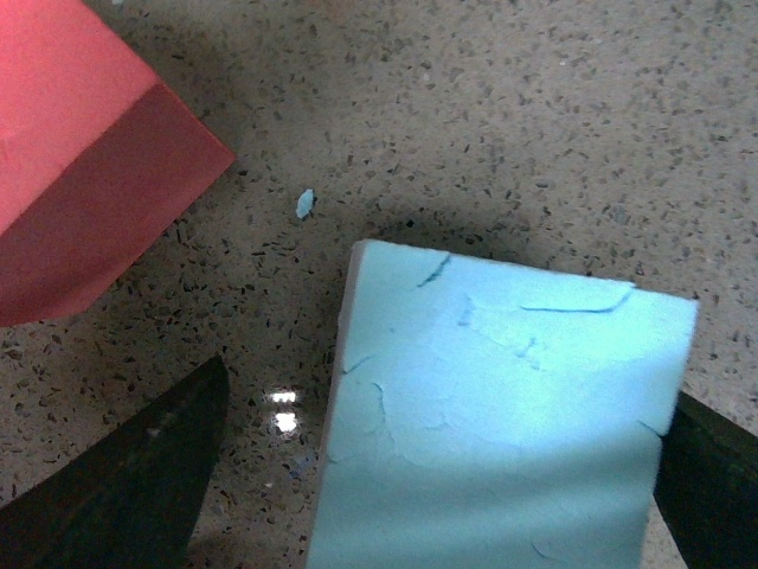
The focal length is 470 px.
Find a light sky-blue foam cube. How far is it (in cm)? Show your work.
Position in the image: (498, 415)
Opposite edges: (329, 402), (660, 454)
Span in pixels = √((660 - 329)² + (454 - 402)²) = 335 px
True span ≈ 5.8 cm
Depth = focal length · true span / span in pixels = 470 · 5.8 / 335 = 8.1 cm
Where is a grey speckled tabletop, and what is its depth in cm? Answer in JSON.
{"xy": [533, 142], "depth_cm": 13.5}
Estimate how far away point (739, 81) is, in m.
0.140
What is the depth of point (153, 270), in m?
0.127
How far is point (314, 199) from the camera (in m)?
0.129
